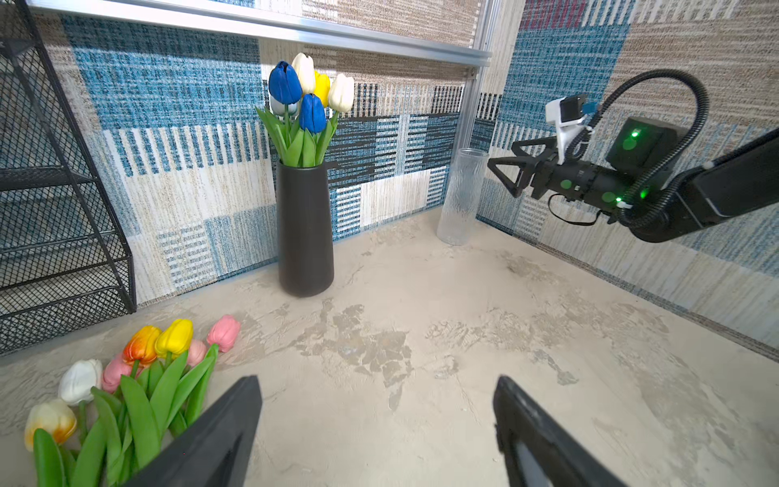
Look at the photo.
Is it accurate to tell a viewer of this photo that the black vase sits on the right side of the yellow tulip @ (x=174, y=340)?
yes

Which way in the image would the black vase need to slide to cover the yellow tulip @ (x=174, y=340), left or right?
left

